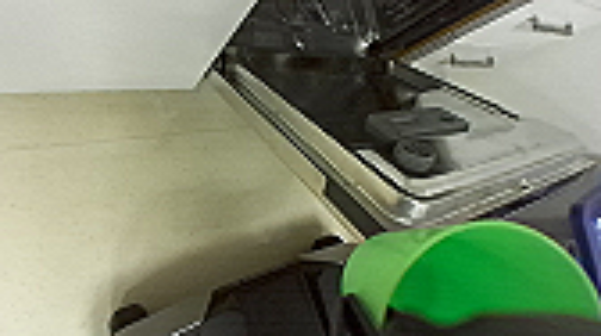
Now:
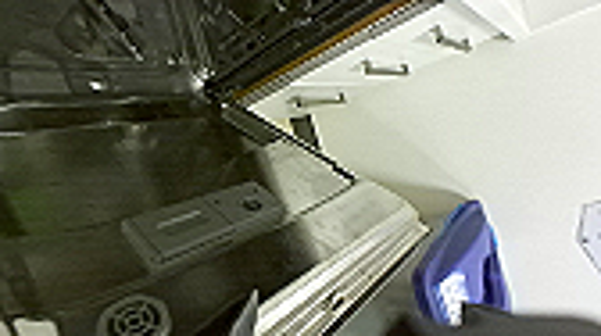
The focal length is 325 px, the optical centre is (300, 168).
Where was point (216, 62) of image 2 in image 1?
[383, 26]
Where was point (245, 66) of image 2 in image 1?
[414, 26]
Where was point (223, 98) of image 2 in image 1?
[389, 55]
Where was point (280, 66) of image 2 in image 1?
[448, 25]
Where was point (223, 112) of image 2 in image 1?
[389, 67]
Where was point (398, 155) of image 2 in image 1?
[544, 120]
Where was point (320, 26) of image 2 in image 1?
out of view
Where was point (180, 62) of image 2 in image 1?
[352, 27]
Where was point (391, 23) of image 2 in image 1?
out of view
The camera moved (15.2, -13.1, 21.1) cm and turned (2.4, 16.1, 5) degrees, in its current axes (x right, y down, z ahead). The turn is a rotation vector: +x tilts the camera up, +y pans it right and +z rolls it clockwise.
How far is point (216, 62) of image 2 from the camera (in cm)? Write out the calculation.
In image 1: (383, 26)
Lens distortion: small
With the camera's turn undone = (383, 26) rotated by (-2.4, -16.1, -5) degrees = (278, 43)
Parallax in x = 278 - 216 = 62 px
Pixels from centre = 278 - 300 = -22 px
Depth = (focal length · move right - pixels from centre · move ahead) / parallax = (325 · 15.2 - (-22) · 21.1) / 62 = (4940 - (-464.2)) / 62 = 5404.2 / 62 = 87.2 cm
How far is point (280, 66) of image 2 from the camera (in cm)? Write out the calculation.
In image 1: (448, 25)
Lens distortion: small
With the camera's turn undone = (448, 25) rotated by (-2.4, -16.1, -5) degrees = (336, 44)
Parallax in x = 336 - 280 = 56 px
Pixels from centre = 336 - 300 = 36 px
Depth = (focal length · move right - pixels from centre · move ahead) / parallax = (325 · 15.2 - 36 · 21.1) / 56 = (4940 - 759.6) / 56 = 4180.4 / 56 = 74.6 cm
